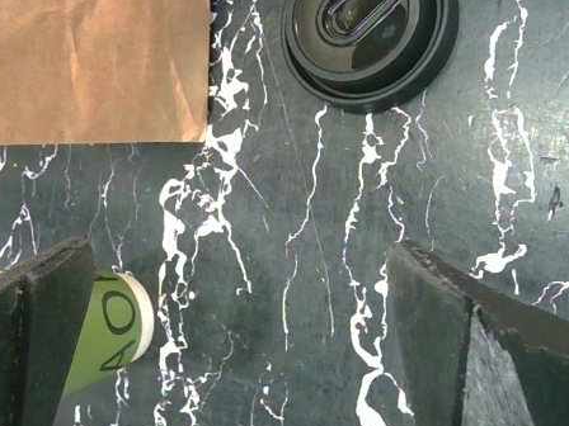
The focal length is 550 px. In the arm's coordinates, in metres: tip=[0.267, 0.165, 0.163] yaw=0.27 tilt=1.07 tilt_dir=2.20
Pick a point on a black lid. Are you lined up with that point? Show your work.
Black lid: pixel (370, 14)
Going straight down, the gripper lands at: (407, 241)
Offset right in the picture ≈ -0.003 m
Offset up in the picture ≈ 0.108 m
Picture right, in the arm's axes = (cos(yaw), sin(yaw)) = (cos(0.27), sin(0.27)) = (0.964, 0.267)
Picture up, in the arm's axes = (-sin(yaw), cos(yaw)) = (-0.267, 0.964)
Move = offset right × picture right + offset up × picture up = -0.003 × (0.964, 0.267) + 0.108 × (-0.267, 0.964) = (-0.032, 0.103) m
New position = tip + move = (0.267, 0.165) + (-0.032, 0.103) = (0.235, 0.268) m
Distance to move = √((-0.032)² + 0.103²) = 0.108 m
Lined up (within 0.02 m)? 0.108 ≥ 0.02, so no
